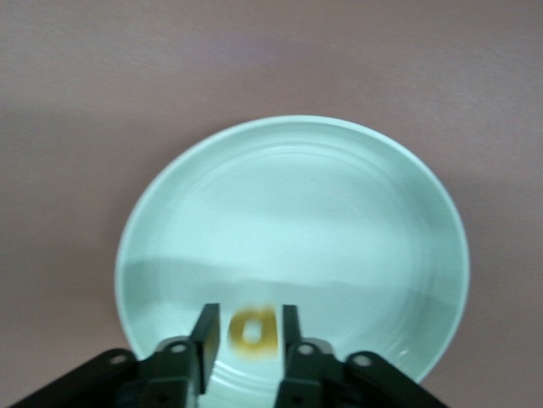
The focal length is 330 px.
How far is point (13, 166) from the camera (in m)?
0.185
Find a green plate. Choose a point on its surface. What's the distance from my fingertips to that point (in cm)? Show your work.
Where the fingertips would meet: pixel (252, 325), depth ~ 16.4 cm
Green plate: pixel (288, 212), depth ~ 19.5 cm
Ahead = object depth - fingertip depth = 19.5 - 16.4 = 3.1 cm
Right of the fingertips ~ 2.0 cm
Down from the fingertips ~ -5.5 cm
Distance = sqrt(ahead**2 + right**2 + down**2) = sqrt(3.1**2 + 2.0**2 + (-5.5)**2) = 6.6 cm
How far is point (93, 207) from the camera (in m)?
0.193
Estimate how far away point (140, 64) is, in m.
0.174
